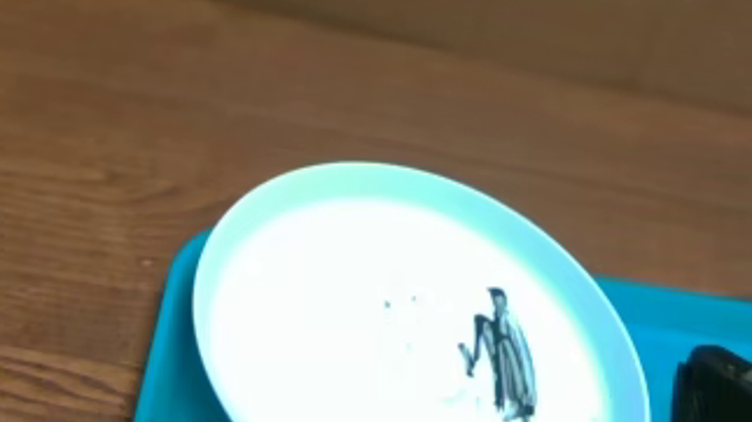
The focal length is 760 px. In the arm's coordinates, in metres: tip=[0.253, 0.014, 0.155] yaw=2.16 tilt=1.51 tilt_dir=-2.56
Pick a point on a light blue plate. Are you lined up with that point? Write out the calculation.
Light blue plate: at (351, 332)
Spot straight below the gripper: below the image
Gap right in the image ~ 0.054 m
Gap up in the image ~ 0.164 m
Image right, in the arm's axes = (cos(yaw), sin(yaw)) = (cos(2.16), sin(2.16)) = (-0.556, 0.831)
Image up, in the arm's axes = (-sin(yaw), cos(yaw)) = (-0.831, -0.556)
Move = gap right * image right + gap up * image up = 0.054 * (-0.556, 0.831) + 0.164 * (-0.831, -0.556) = (-0.166, -0.046) m
Target = tip + move = (0.253, 0.014) + (-0.166, -0.046) = (0.087, -0.032) m
Distance to move = sqrt((-0.166)**2 + (-0.046)**2) = 0.172 m
Lined up (within 0.02 m)? 0.172 >= 0.02, so no
